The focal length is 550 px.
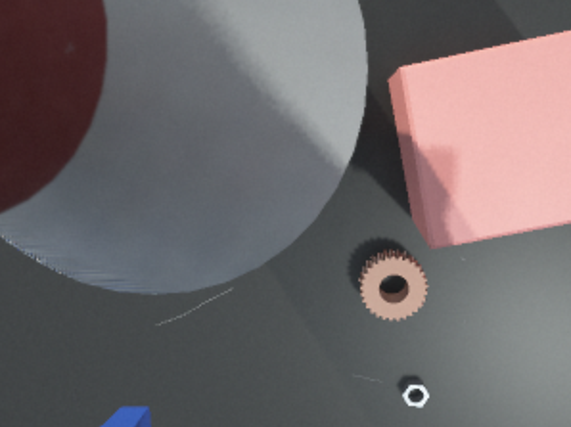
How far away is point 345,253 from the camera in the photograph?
0.22 meters

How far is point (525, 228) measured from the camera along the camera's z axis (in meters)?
0.16

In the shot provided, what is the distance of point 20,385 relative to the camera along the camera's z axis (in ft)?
0.81

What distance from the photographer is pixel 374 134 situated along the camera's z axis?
0.692 ft

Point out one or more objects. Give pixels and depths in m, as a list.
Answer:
- block [502,138]: 0.154 m
- nut [414,399]: 0.224 m
- gear [399,299]: 0.211 m

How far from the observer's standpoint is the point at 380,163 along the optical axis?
0.697 ft

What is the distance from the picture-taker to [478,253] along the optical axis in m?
0.21

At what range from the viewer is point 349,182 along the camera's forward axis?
215 millimetres
